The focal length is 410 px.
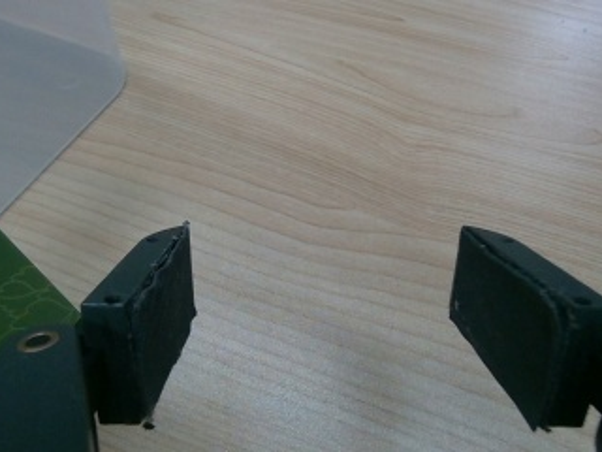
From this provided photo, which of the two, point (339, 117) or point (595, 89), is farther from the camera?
point (595, 89)

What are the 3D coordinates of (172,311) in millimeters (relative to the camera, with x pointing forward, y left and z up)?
(83, 26, -18)

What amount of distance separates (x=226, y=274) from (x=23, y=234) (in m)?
0.082

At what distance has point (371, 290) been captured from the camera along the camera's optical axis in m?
0.152

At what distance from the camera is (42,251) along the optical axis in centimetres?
15.1

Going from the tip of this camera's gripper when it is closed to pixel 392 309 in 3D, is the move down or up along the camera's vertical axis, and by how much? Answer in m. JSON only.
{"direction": "down", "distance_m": 0.024}

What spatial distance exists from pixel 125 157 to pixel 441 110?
0.510 ft

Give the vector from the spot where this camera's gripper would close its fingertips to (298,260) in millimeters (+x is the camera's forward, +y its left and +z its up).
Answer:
(44, 6, -7)

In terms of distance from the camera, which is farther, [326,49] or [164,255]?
[326,49]

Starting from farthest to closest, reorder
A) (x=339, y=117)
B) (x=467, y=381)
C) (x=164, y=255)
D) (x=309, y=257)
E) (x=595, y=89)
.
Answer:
(x=595, y=89), (x=339, y=117), (x=309, y=257), (x=467, y=381), (x=164, y=255)

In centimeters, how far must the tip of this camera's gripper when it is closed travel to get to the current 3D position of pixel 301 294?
4.1

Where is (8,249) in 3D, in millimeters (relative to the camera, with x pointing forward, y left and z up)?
(89, 66, -5)

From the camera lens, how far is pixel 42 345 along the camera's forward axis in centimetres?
6.0

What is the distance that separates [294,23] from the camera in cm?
24.6

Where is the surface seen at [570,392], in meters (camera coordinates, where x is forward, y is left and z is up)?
(0.069, -0.045, -0.028)

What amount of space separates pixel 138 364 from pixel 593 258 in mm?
175

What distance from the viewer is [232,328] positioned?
0.141 meters

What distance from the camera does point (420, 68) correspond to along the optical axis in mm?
229

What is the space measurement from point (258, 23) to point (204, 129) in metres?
0.094

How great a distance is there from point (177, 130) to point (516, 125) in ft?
0.548

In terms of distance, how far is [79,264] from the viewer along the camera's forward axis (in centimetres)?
14.9

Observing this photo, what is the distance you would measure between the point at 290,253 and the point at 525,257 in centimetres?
9.1

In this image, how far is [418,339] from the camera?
5.63 inches

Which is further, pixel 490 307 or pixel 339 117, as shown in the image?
pixel 339 117

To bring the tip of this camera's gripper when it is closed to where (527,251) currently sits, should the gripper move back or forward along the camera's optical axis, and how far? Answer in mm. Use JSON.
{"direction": "back", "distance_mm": 28}

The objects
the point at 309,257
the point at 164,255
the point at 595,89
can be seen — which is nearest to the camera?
the point at 164,255

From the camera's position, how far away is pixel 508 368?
80 millimetres
